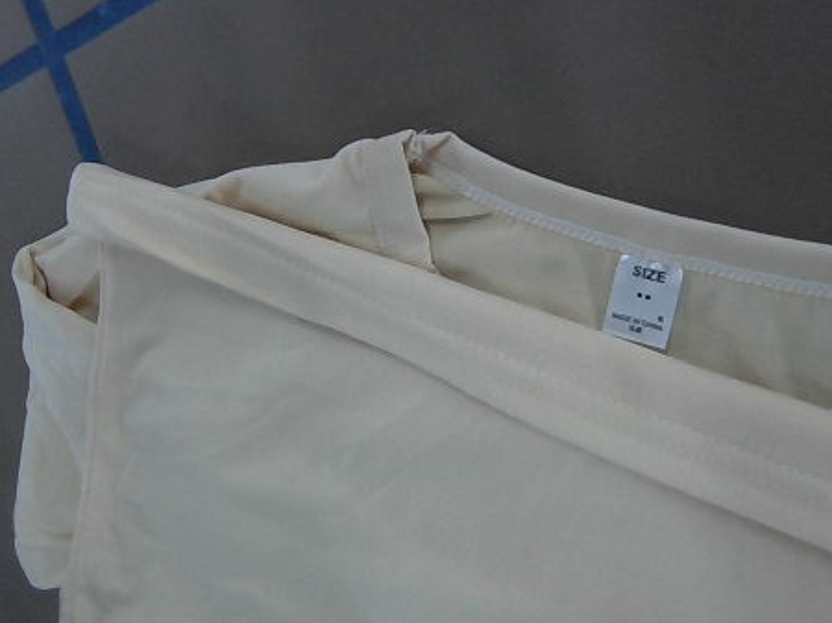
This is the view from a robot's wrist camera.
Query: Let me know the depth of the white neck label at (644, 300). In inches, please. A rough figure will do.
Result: 10 inches.
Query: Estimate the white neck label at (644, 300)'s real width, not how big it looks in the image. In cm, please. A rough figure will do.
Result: 2 centimetres.
